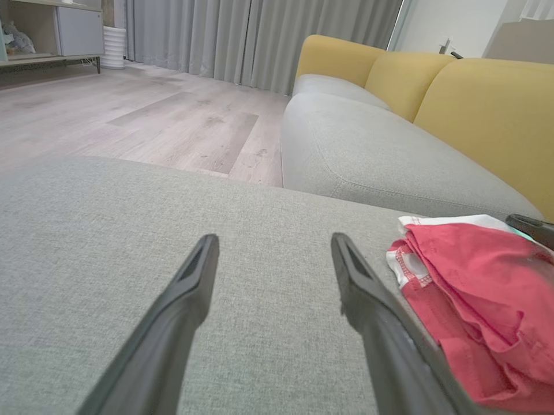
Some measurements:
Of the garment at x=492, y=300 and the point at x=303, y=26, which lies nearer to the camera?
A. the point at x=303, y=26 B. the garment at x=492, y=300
B.
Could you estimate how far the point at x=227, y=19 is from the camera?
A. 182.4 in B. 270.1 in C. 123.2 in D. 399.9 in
C.
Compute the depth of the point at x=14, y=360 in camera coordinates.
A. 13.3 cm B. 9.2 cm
A.
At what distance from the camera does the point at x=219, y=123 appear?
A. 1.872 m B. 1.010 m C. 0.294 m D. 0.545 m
A.
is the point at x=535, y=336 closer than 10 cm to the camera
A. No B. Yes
A.
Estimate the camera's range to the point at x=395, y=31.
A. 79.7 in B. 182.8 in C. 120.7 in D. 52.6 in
C.
